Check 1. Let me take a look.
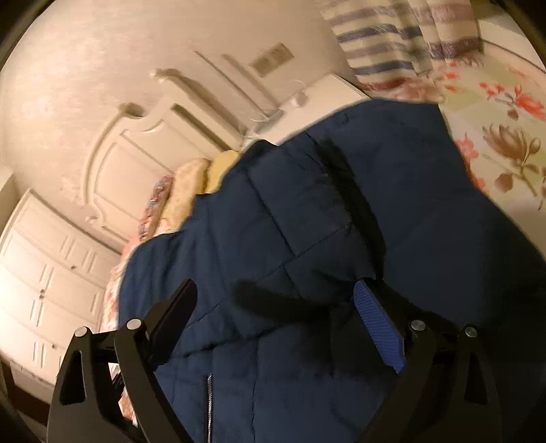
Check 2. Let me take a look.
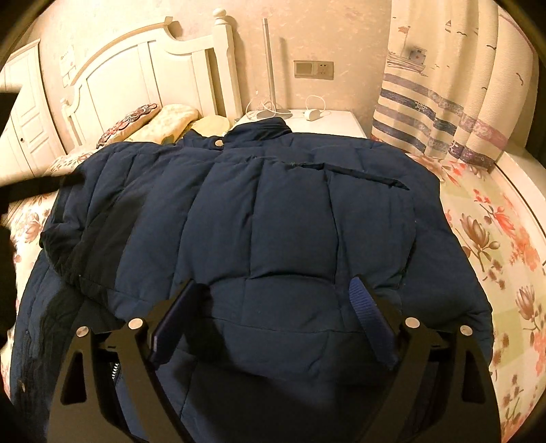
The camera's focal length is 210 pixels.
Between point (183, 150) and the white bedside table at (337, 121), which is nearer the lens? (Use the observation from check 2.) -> Point (183, 150).
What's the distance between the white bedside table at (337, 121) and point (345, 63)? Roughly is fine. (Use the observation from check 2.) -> 0.30 metres.
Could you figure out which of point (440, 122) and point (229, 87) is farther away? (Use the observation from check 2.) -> Point (229, 87).
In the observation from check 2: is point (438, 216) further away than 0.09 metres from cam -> Yes.
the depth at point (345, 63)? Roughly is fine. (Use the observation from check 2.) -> 0.67 metres.
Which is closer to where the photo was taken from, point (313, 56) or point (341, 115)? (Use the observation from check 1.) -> Point (341, 115).
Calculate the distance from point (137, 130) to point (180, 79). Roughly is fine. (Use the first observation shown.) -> 0.35 metres.
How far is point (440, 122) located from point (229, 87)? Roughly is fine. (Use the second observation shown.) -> 0.84 metres.
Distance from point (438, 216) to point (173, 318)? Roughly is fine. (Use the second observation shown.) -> 0.18 metres.
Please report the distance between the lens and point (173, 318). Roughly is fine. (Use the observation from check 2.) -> 0.08 metres.
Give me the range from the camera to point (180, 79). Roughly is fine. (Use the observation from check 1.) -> 0.71 metres.
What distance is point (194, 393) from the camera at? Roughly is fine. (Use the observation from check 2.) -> 0.08 metres.
